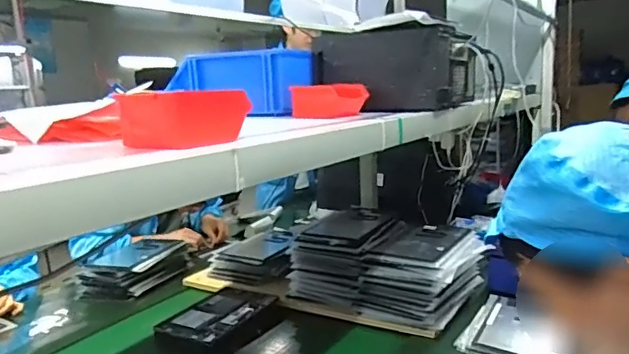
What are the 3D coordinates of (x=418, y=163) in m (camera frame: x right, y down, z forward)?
(0.331, -0.044, 1.654)

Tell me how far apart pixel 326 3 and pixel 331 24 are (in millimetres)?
85

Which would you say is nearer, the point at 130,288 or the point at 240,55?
the point at 240,55

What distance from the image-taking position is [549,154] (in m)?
0.514

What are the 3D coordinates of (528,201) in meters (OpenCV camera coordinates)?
(0.214, 0.025, 0.521)

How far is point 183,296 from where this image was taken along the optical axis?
1.416 meters

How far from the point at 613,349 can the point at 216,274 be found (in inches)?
42.84

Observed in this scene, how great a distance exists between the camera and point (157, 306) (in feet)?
4.417

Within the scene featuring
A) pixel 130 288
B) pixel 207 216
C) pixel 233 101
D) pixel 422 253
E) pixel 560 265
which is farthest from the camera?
pixel 207 216

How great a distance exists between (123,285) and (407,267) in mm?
763

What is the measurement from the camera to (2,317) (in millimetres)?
1345

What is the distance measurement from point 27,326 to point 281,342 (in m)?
0.809

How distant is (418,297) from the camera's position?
111.3 centimetres

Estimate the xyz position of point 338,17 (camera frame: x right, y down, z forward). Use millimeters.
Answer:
(95, -629, 2058)

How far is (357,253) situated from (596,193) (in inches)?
29.85

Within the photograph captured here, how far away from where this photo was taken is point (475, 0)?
2.410 m

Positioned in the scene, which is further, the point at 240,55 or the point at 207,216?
the point at 207,216

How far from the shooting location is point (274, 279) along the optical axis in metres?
1.401

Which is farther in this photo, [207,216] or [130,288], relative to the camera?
[207,216]

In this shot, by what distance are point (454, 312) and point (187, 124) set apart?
0.809 m

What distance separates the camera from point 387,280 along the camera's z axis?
115.0 centimetres

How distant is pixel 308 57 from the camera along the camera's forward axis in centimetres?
130.6

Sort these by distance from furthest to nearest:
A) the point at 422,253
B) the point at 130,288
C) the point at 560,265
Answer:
the point at 130,288 → the point at 422,253 → the point at 560,265
